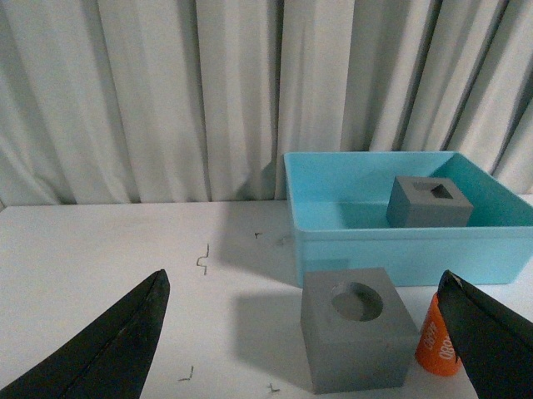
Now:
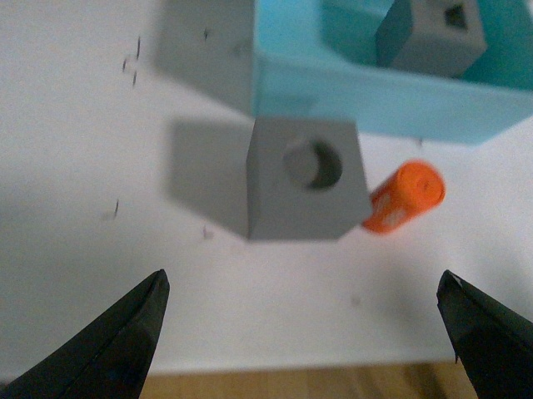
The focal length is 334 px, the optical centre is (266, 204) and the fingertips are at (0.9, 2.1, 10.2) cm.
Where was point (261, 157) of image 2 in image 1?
[313, 299]
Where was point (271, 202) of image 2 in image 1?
[328, 334]
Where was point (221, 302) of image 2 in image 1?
out of view
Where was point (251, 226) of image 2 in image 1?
[314, 373]
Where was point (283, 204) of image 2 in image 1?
[339, 334]
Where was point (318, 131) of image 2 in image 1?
[355, 276]
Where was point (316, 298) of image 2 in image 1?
out of view
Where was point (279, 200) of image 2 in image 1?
[335, 331]
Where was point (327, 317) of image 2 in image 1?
out of view
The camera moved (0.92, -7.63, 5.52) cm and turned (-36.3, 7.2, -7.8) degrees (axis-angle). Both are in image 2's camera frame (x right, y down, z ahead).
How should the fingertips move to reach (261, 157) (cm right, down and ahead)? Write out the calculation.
Same point in image 1: (313, 299)
Lens distortion: small
Corrected for the turn = (313, 299) rotated by (36.3, -7.2, 7.8) degrees = (272, 83)
Parallax in y = 83 - 157 = -74 px
Pixels from centre = 83 - 204 = -121 px
Depth = (focal length × move down - pixels from centre × move ahead) / parallax = (334 × (-7.63) - (-121) × 5.52) / (-74) = (-2548.42 - (-667.92)) / (-74) = -1880.5 / (-74) = 25.4 cm
Right of the camera = (x - centre x) × depth / focal length = (261 - 266) × 25.4 / 334 = -0.4 cm
Down from the camera = (y - centre y) × depth / focal length = (157 - 204) × 25.4 / 334 = -3.6 cm
From the fingertips = (right, down, depth) - fingertips = (-0.4, -3.6, 25.4) - (0.9, 2.1, 10.2) = (-1.3, -5.7, 15.2) cm
Would the fingertips close on that exact spot? no
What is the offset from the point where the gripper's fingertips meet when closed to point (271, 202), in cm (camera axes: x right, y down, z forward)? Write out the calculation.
Same point in image 1: (328, 334)
Lens distortion: small
Corrected for the turn = (328, 334) rotated by (36.3, -7.2, 7.8) degrees = (280, 118)
Parallax in y = 118 - 202 = -84 px
Pixels from centre = 118 - 204 = -86 px
Depth = (focal length × move down - pixels from centre × move ahead) / parallax = (334 × (-7.63) - (-86) × 5.52) / (-84) = (-2548.42 - (-474.72)) / (-84) = -2073.7 / (-84) = 24.7 cm
Right of the camera = (x - centre x) × depth / focal length = (271 - 266) × 24.7 / 334 = 0.4 cm
Down from the camera = (y - centre y) × depth / focal length = (202 - 204) × 24.7 / 334 = -0.1 cm
From the fingertips = (right, down, depth) - fingertips = (0.4, -0.1, 24.7) - (0.9, 2.1, 10.2) = (-0.5, -2.2, 14.5) cm
Would the fingertips close on that exact spot? no
